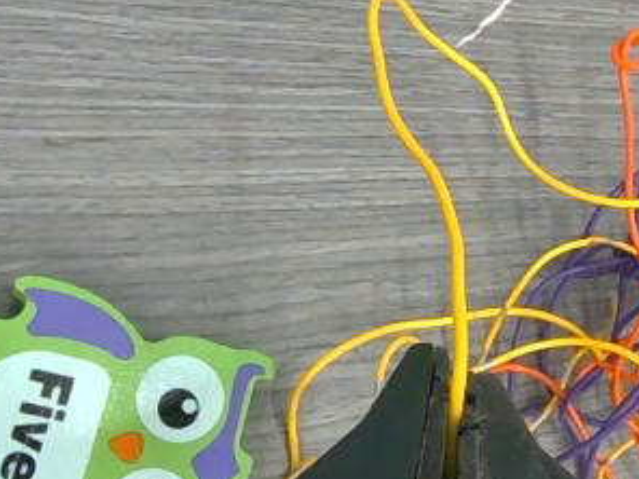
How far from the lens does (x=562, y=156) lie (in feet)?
0.838

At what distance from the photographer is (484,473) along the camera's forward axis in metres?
0.093

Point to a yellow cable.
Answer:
(428,165)

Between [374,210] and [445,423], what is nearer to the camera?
[445,423]

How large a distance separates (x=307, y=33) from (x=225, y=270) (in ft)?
0.209

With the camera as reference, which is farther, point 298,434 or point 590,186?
point 590,186

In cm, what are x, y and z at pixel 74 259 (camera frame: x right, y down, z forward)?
(-5.1, 0.5, 21.1)

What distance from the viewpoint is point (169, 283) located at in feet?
0.710

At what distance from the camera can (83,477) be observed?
0.611ft

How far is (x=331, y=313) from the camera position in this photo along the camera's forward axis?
8.94 inches

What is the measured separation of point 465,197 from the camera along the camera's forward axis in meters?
0.244

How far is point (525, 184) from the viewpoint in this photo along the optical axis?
9.85 inches

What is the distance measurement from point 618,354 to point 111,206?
0.130m

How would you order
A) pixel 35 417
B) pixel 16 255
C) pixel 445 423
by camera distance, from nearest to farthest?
pixel 445 423, pixel 35 417, pixel 16 255

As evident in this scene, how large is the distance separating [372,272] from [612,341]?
6.8 centimetres

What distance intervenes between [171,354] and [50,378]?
0.90 inches

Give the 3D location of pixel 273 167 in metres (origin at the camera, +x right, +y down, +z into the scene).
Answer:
(-0.010, -0.017, 0.229)

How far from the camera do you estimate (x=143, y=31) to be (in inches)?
8.85
